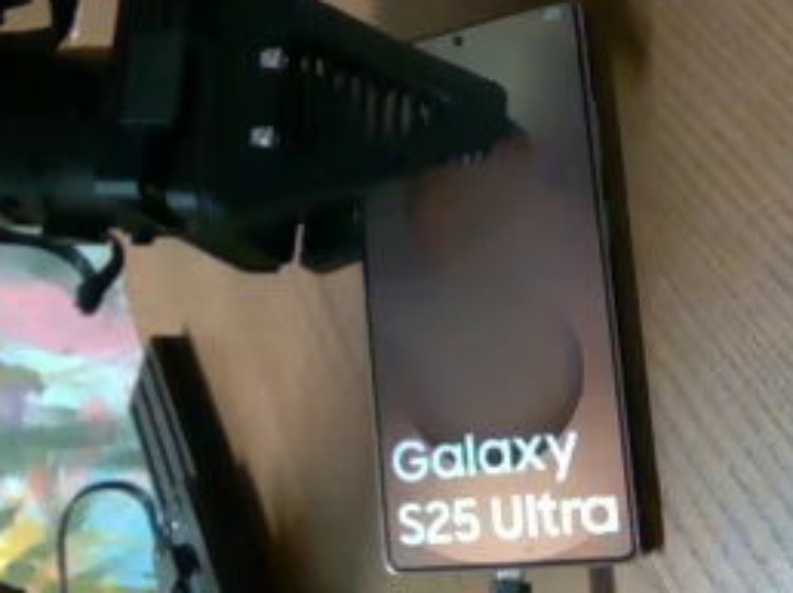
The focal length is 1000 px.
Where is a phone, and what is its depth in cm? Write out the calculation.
Pixel: (493, 308)
Endpoints: (477, 28), (513, 568)
Size in pixels = sqrt((513 - 477)**2 + (568 - 28)**2) = 541 px
True size ~ 16.2 cm
Depth = focal length * true size / size in pixels = 1000 * 16.2 / 541 = 29.9 cm
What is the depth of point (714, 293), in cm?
25.5
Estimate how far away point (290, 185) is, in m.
0.255
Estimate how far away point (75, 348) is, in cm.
107.8
